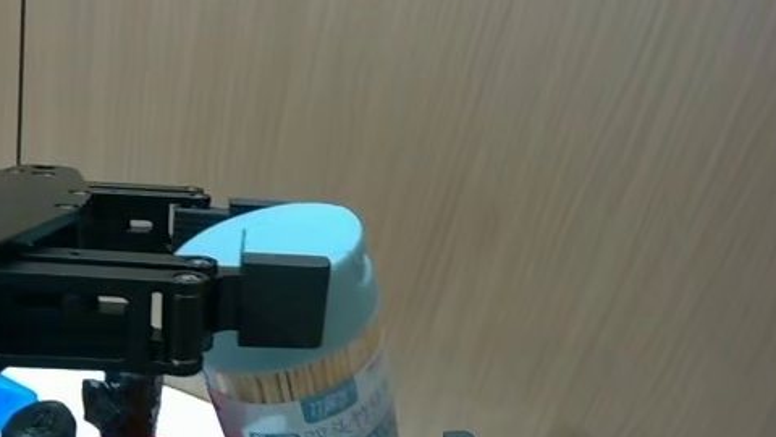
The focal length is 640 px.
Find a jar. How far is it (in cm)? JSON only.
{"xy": [311, 398], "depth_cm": 15.0}
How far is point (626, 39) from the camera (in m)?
0.448
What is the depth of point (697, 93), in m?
0.443
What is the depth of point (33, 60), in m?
0.616
